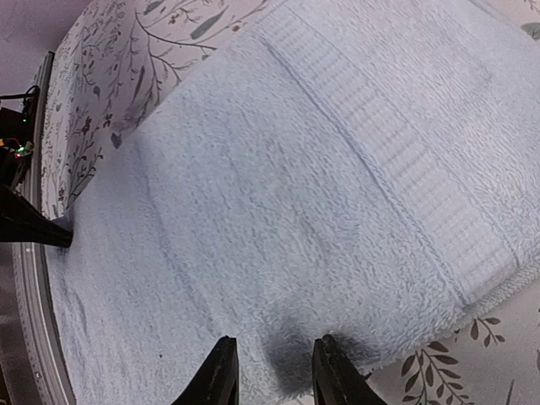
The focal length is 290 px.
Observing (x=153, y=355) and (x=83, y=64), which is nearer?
(x=153, y=355)

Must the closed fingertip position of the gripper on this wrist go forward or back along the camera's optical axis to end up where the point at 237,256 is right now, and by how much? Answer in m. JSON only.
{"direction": "forward", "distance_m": 0.029}

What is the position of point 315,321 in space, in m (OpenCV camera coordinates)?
(0.017, 0.046, 0.102)

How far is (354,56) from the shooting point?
0.379 feet

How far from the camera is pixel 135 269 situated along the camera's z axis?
0.502 ft

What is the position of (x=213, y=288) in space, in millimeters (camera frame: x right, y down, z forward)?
(-26, 40, 125)

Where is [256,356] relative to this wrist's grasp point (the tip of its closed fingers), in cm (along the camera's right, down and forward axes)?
(-0.8, 1.4, 1.7)

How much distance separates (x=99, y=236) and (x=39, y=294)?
0.198m

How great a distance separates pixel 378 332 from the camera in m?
0.093

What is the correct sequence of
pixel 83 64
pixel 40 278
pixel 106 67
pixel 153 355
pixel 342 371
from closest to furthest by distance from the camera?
pixel 342 371 < pixel 153 355 < pixel 106 67 < pixel 40 278 < pixel 83 64

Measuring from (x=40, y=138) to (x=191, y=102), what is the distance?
0.348 metres

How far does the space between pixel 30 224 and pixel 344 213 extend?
22.1 cm

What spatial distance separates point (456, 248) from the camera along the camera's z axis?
0.086 m

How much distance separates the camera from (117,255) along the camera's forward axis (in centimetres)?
16.4

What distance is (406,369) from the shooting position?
89 millimetres

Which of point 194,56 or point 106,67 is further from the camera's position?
point 106,67

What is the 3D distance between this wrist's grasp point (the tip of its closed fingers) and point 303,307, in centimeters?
2.0

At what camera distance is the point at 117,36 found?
249mm

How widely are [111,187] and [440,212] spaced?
0.632 ft

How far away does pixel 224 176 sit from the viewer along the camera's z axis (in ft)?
0.436

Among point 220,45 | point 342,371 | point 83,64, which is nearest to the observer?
point 342,371

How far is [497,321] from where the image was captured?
76 mm

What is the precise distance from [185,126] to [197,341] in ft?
0.369

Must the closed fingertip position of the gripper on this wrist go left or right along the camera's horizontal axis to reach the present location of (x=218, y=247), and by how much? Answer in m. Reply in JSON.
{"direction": "left", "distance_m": 0.025}

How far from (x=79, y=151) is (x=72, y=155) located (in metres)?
0.018

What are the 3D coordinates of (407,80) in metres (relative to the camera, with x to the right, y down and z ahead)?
(0.056, -0.050, 0.103)

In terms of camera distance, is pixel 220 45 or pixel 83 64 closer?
pixel 220 45
